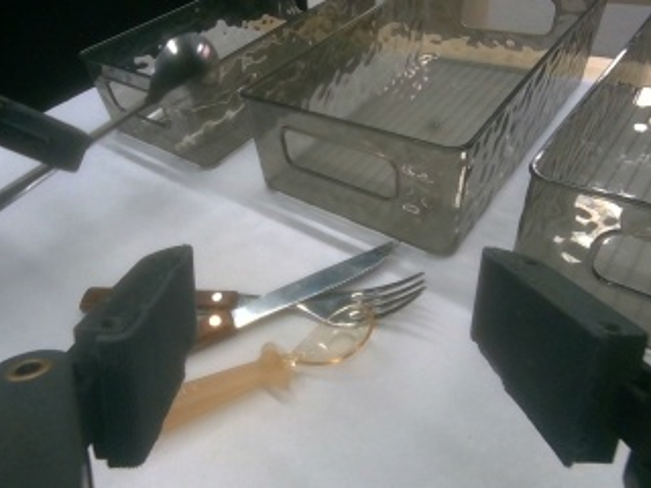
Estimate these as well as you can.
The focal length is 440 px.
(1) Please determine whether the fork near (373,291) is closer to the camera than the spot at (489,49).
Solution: Yes
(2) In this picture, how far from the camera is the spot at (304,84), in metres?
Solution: 0.333 m
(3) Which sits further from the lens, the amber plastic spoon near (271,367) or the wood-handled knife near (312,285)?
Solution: The wood-handled knife
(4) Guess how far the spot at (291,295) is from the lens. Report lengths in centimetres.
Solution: 24.8 cm
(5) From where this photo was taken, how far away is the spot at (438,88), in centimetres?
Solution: 41.4 cm
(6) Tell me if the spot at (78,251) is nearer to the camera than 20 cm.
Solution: No
